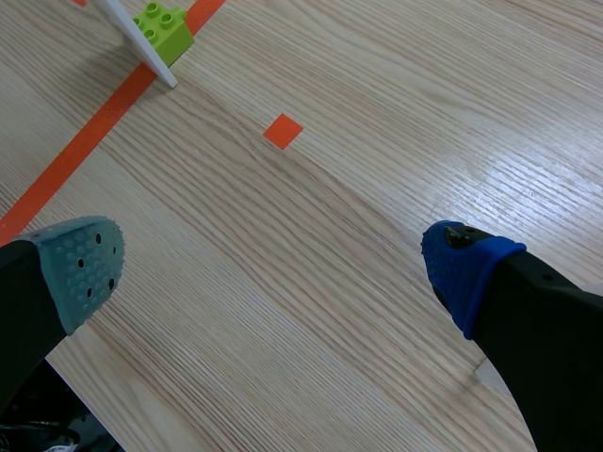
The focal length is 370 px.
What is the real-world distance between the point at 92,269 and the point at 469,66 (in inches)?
9.48

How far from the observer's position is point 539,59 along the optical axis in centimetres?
22.9

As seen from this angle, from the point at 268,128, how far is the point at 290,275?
99 mm

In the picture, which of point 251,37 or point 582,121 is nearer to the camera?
point 582,121

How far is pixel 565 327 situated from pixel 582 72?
229 millimetres

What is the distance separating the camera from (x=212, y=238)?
23.3cm

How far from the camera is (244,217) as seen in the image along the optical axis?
0.234 m

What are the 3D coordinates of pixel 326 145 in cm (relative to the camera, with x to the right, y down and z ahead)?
(1.2, -5.0, 23.7)

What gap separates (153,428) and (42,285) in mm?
170

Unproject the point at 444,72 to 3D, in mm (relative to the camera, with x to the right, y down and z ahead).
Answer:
(89, -98, 236)

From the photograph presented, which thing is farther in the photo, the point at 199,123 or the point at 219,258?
the point at 199,123

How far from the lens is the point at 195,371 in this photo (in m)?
0.216

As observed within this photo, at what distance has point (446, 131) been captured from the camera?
8.95 inches

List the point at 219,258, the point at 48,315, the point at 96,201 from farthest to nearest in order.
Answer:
1. the point at 96,201
2. the point at 219,258
3. the point at 48,315

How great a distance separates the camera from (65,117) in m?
0.272

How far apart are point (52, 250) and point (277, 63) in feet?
0.697

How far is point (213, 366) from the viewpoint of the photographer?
0.215 meters

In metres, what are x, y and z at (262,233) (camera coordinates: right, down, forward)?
(-0.028, 0.006, 0.230)

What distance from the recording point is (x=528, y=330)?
7.5 centimetres

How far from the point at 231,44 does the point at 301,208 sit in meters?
0.136

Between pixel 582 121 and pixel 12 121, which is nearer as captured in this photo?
pixel 582 121

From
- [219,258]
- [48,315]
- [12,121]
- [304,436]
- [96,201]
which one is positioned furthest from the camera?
[12,121]

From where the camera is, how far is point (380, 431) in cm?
19.5
